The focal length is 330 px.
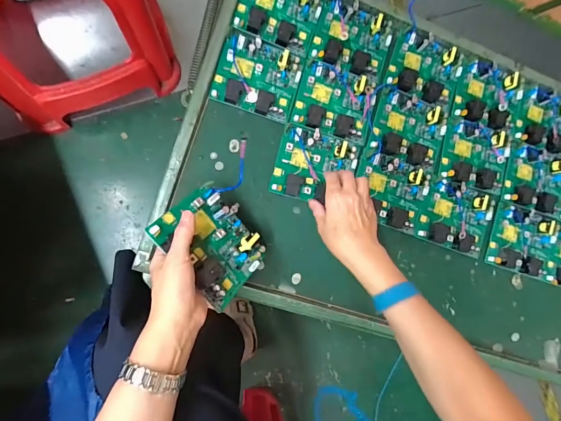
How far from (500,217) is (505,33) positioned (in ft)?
1.697

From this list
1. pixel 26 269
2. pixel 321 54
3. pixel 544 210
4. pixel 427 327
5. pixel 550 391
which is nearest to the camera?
pixel 427 327

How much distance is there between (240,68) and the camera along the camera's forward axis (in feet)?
1.751

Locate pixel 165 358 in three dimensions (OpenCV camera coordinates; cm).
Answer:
(-10.4, 13.4, 30.1)

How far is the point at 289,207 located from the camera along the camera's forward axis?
21.33 inches

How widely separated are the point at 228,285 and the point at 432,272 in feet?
1.208

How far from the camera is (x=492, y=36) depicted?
86.0 cm

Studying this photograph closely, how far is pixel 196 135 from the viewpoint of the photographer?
0.516 metres

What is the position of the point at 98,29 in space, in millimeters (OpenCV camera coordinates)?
(-459, -457, 843)

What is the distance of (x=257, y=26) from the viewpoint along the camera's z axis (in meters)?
0.524

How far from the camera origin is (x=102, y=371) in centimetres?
34.4

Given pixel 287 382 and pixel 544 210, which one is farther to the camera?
pixel 287 382

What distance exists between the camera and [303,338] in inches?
34.95

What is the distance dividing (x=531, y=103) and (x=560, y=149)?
103 mm

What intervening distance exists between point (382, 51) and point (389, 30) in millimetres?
34

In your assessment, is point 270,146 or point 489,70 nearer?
point 270,146

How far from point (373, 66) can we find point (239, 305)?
0.571m

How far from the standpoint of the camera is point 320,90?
1.825 feet

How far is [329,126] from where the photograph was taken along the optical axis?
54.9 centimetres

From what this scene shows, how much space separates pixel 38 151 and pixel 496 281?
1036 millimetres

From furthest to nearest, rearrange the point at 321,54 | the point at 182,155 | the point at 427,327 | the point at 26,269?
the point at 26,269 → the point at 321,54 → the point at 182,155 → the point at 427,327

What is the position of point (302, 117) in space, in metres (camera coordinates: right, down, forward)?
(0.036, -0.152, 0.544)

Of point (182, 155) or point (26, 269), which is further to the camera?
point (26, 269)
